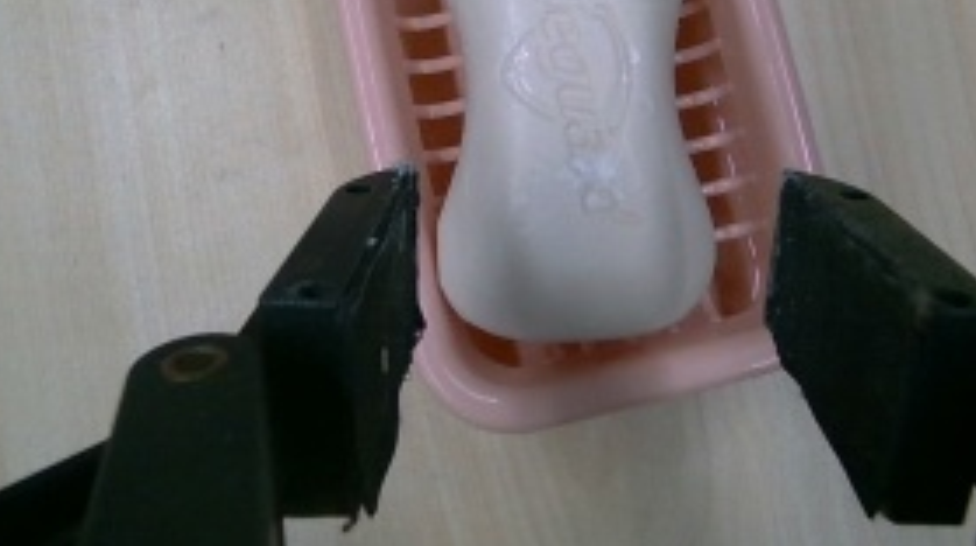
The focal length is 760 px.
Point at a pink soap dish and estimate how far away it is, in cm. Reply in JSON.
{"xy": [512, 386], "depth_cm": 14.1}
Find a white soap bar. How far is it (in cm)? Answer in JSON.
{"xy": [575, 222], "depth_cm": 12.9}
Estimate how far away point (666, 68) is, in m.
0.134
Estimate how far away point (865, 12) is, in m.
0.184
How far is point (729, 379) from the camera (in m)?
0.143
